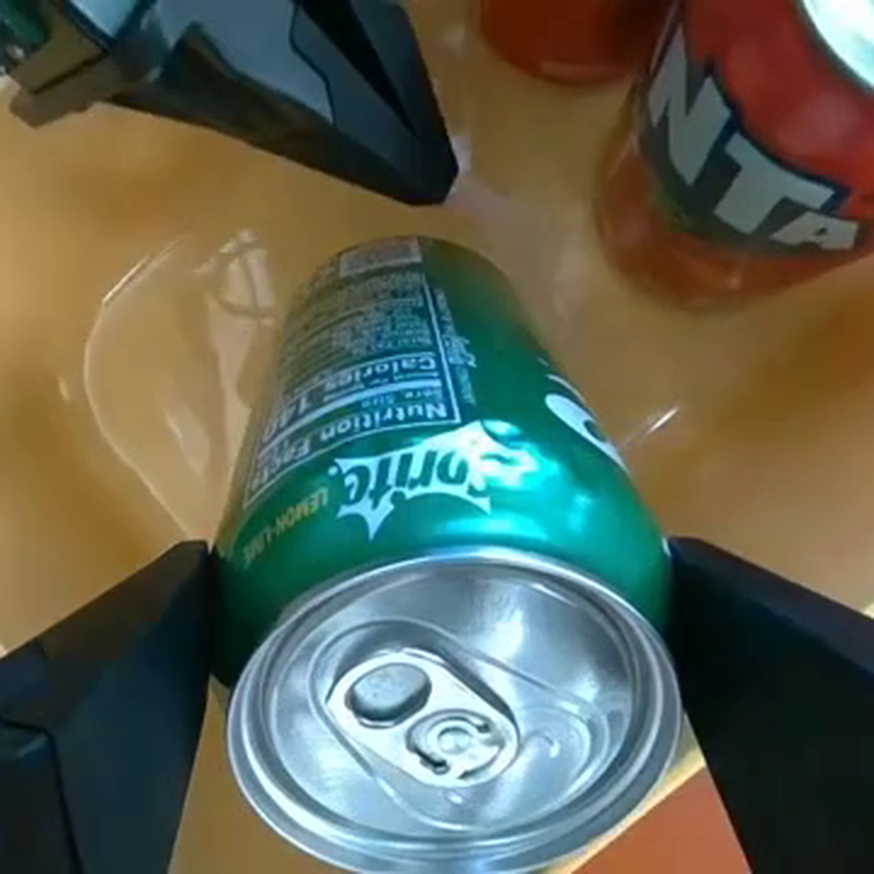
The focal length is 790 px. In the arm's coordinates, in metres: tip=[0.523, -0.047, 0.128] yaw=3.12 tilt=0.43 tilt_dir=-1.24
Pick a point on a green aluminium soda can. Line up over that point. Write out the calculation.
Green aluminium soda can: at (433, 656)
Where the gripper would land: (446, 572)
Gap right in the picture ≈ 0.000 m
Gap up in the picture ≈ -0.007 m
Picture right, in the arm's axes = (cos(yaw), sin(yaw)) = (cos(3.12), sin(3.12)) = (-1.000, 0.022)
Picture up, in the arm's axes = (-sin(yaw), cos(yaw)) = (-0.022, -1.000)
Move = gap right × picture right + gap up × picture up = 0.000 × (-1.000, 0.022) + (-0.007) × (-0.022, -1.000) = (0.000, 0.007) m
Goal = tip + move = (0.523, -0.047) + (0.000, 0.007) = (0.523, -0.040) m
Length of the move = √(0.000² + 0.007²) = 0.007 m
Already lined up (within 0.02 m)? 0.007 < 0.02, so yes
